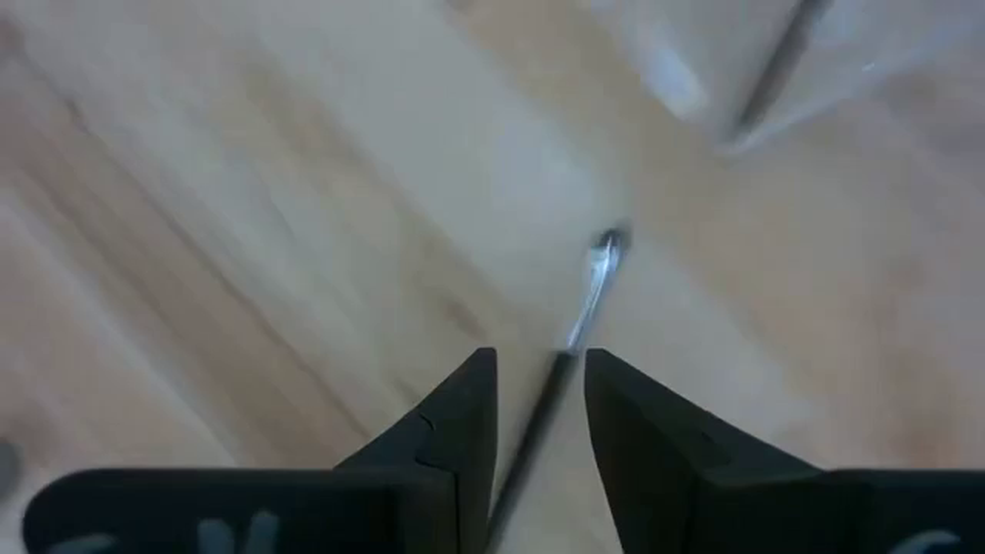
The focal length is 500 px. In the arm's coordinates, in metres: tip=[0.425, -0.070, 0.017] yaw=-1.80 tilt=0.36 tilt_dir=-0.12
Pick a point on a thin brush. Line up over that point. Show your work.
Thin brush: pixel (593, 285)
Where the gripper would land: (535, 349)
Error right in the picture ≈ 0.015 m
Error up in the picture ≈ 0.018 m
Picture right, in the arm's axes = (cos(yaw), sin(yaw)) = (cos(-1.80), sin(-1.80)) = (-0.227, -0.974)
Picture up, in the arm's axes = (-sin(yaw), cos(yaw)) = (0.974, -0.227)
Move = error right × picture right + error up × picture up = 0.015 × (-0.227, -0.974) + 0.018 × (0.974, -0.227) = (0.014, -0.019) m
Target = tip + move = (0.425, -0.070) + (0.014, -0.019) = (0.439, -0.089) m
Length of the move = √(0.014² + (-0.019)²) = 0.024 m
Lined up before moving (within 0.02 m)? 0.024 ≥ 0.02, so no
